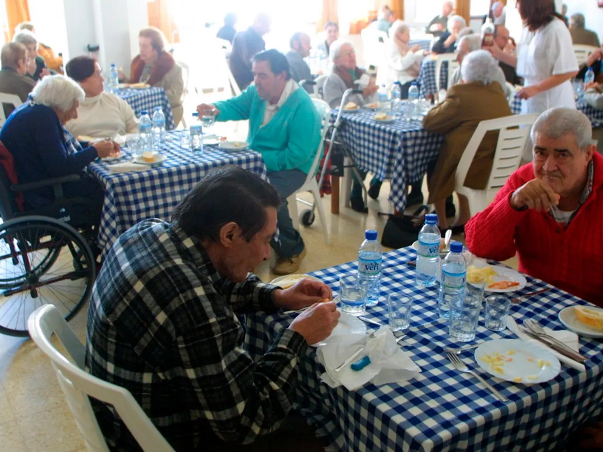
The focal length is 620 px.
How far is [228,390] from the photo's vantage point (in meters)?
1.24

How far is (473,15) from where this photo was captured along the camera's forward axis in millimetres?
10626

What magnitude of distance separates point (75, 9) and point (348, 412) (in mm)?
6378

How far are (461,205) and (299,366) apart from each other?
2.78 metres

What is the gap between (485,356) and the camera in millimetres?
1346

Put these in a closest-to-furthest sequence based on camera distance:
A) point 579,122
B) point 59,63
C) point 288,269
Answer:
point 579,122, point 288,269, point 59,63

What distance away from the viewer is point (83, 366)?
5.22ft

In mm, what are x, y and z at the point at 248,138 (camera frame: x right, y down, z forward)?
(-318, -524, 3736)

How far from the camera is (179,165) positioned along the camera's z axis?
9.96ft

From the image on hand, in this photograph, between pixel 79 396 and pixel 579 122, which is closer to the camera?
pixel 79 396

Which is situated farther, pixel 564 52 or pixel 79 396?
pixel 564 52

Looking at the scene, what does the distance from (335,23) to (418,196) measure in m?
4.83

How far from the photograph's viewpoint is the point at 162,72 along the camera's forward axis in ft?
17.9

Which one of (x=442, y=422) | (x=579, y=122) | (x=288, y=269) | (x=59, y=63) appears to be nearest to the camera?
(x=442, y=422)

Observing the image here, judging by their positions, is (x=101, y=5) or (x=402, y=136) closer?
(x=402, y=136)

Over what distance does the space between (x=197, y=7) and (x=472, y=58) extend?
5.76 metres

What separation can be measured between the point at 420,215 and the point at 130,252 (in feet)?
9.55

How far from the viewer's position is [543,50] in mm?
3736

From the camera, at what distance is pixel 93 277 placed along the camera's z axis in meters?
2.91

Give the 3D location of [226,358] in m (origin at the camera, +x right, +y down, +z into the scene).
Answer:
(-0.15, 0.26, 1.24)

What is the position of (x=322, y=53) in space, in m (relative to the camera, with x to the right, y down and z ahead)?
(0.27, -2.21, 7.95)

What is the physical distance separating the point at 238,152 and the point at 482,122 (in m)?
1.38

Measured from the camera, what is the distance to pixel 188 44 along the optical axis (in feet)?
27.9
